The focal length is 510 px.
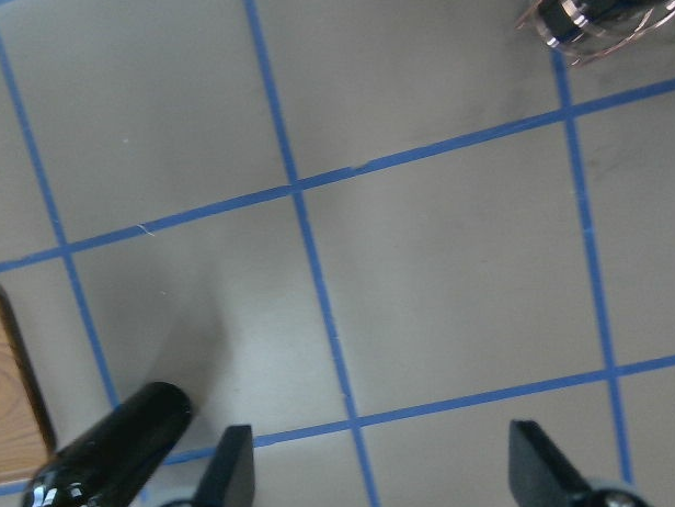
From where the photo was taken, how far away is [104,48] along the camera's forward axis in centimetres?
46.9

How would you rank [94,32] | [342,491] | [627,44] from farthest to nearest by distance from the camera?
[342,491], [94,32], [627,44]

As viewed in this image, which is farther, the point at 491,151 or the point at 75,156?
the point at 75,156

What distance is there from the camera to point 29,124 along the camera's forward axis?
490mm

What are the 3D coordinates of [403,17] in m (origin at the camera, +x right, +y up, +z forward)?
(0.057, 0.202, 0.436)

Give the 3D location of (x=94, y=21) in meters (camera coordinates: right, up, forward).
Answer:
(-0.222, 0.212, 0.466)

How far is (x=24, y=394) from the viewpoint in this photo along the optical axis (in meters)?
0.539

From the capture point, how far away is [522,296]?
18.35 inches

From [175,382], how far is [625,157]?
0.472 m

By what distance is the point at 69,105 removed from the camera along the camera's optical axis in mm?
482

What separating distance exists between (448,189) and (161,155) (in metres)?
0.268

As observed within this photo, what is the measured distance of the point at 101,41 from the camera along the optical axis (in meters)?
0.468

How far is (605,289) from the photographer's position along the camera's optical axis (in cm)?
45.7

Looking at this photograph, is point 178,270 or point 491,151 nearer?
point 491,151

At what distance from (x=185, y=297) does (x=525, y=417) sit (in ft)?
1.142

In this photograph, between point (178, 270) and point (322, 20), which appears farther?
point (178, 270)

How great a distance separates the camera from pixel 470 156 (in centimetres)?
45.0

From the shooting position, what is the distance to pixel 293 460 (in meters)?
0.519

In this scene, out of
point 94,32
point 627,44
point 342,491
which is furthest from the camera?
point 342,491

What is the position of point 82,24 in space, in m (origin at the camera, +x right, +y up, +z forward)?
(-0.234, 0.210, 0.467)

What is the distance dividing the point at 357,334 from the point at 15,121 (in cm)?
38.7

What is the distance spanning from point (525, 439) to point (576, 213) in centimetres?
36.1

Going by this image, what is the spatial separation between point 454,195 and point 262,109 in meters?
0.190
